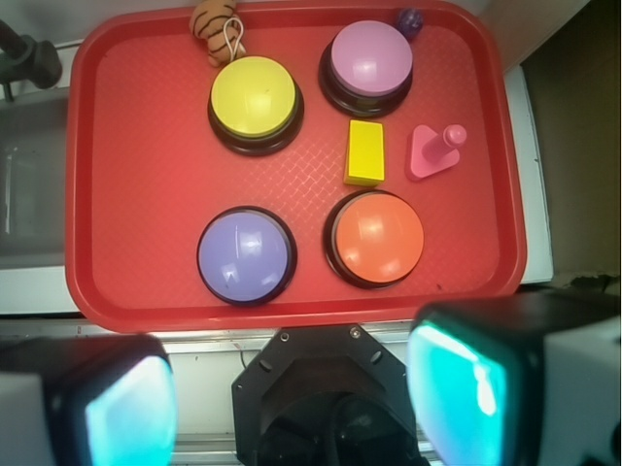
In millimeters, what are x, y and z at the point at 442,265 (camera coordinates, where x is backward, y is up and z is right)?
(-287, -25, 133)

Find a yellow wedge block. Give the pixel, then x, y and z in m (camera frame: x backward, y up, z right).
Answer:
[364, 151], at (-0.271, 0.073, 0.059)

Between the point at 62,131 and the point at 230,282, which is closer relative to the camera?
the point at 230,282

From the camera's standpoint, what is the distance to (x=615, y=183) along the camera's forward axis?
228 mm

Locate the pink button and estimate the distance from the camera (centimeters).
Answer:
(366,66), 26.0 centimeters

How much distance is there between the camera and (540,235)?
301 mm

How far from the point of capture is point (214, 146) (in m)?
0.286

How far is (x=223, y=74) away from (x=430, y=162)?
19.0cm

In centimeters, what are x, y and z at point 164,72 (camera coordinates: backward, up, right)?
(-28.9, 15.4, -12.1)

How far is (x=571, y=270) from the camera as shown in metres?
0.280

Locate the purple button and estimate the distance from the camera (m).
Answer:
(246, 256), 0.246 m

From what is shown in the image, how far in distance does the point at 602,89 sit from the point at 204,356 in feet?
1.318

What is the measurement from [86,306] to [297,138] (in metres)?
0.233

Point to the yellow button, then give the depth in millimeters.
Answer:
[255,103], 253 millimeters

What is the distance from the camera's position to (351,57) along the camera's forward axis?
0.260 meters

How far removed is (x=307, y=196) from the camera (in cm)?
28.5

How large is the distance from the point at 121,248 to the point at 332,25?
284 millimetres

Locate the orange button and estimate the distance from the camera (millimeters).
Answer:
(375,238), 251 millimeters

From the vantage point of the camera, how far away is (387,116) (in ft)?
0.954

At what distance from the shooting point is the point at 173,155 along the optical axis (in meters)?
0.285
